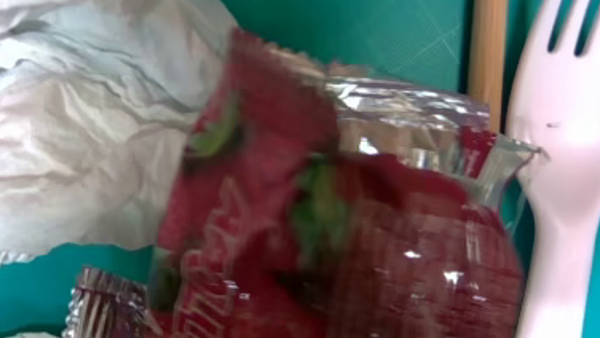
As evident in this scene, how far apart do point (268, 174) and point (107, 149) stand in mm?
44

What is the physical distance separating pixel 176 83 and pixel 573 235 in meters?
0.09

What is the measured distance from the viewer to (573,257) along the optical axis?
10.9 centimetres

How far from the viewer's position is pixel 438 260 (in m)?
0.06

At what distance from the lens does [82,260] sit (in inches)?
4.79

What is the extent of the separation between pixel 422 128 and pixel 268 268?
1.34 inches

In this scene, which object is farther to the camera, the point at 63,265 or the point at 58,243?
the point at 63,265

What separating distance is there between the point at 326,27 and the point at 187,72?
0.03 meters

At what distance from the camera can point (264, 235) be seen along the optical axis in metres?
0.07

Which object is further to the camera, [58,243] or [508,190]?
[508,190]

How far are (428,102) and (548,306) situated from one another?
0.191ft

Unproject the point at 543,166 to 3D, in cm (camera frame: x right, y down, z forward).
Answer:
(5.0, 0.0, 10.7)

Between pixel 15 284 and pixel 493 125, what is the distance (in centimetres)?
11.7

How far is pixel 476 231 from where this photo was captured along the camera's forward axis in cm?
6.6

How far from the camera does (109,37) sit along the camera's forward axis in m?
0.10

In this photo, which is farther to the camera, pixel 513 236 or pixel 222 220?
pixel 513 236

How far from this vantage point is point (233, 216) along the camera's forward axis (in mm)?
66

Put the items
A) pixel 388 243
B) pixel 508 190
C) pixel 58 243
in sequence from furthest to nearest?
pixel 508 190
pixel 58 243
pixel 388 243

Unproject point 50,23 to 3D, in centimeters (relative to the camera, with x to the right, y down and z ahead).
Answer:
(-4.5, -2.6, 9.3)

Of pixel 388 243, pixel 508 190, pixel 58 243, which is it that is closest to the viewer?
pixel 388 243

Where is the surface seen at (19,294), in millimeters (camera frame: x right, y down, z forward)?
(-69, 31, 124)

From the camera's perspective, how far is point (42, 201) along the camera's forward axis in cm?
9.0

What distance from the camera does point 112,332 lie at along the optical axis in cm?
10.3
